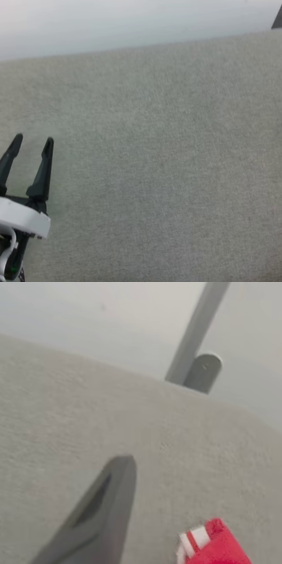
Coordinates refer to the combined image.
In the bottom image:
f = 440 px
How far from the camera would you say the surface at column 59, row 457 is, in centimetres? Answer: 31.8 cm.
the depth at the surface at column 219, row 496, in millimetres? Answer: 345 mm.
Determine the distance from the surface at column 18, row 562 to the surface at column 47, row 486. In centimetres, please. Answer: 5.3 cm.
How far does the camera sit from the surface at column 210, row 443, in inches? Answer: 15.0 in.
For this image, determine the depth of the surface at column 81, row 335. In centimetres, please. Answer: 56.4 cm.
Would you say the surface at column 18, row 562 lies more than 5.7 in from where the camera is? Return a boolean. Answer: True
